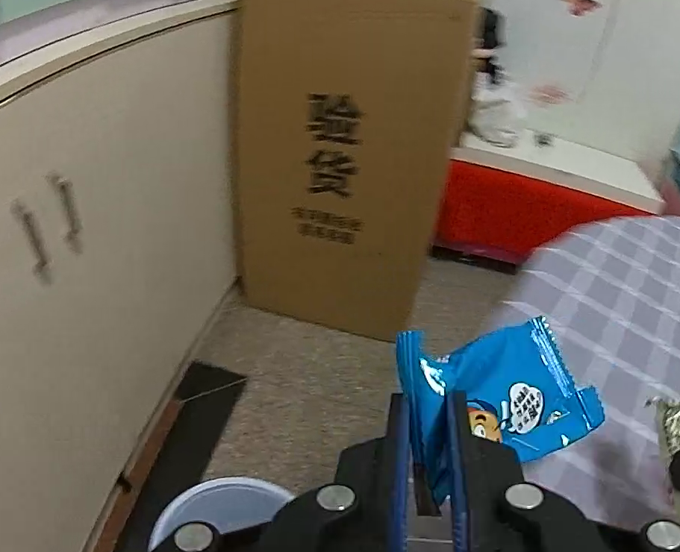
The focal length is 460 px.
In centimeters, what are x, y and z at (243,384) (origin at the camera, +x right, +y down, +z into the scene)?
(-22.6, 24.5, 102.3)

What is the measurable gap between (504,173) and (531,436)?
1173mm

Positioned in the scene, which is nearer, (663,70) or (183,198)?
(183,198)

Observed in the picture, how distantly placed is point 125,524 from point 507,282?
4.049 ft

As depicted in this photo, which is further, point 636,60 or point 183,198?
point 636,60

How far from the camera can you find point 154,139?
0.684 meters

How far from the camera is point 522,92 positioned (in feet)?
4.335

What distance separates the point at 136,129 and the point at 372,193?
477 mm

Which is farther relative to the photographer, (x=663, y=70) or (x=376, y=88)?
(x=663, y=70)

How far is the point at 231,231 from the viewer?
108.4 centimetres

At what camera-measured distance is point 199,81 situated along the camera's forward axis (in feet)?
2.480

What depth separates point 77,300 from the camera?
1.951 feet

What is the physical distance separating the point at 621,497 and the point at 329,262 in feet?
3.002

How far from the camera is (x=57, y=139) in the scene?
479mm

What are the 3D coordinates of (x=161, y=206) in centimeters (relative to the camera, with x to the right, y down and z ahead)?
(-31.8, -12.2, 76.3)

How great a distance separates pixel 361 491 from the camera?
0.268 feet

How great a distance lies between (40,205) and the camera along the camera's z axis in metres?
0.481

